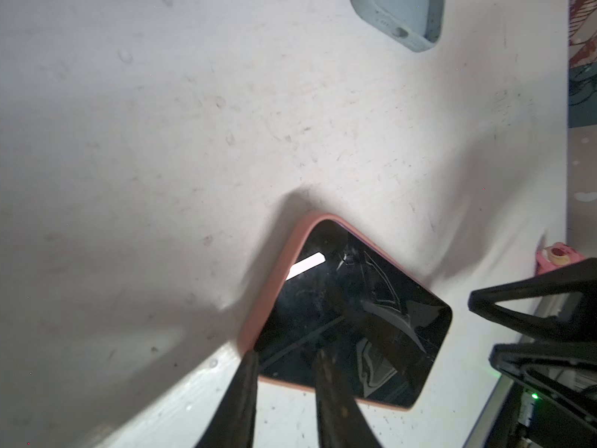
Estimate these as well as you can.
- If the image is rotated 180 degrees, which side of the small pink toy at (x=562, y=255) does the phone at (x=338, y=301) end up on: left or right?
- Right
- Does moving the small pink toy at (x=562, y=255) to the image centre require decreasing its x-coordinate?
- Yes
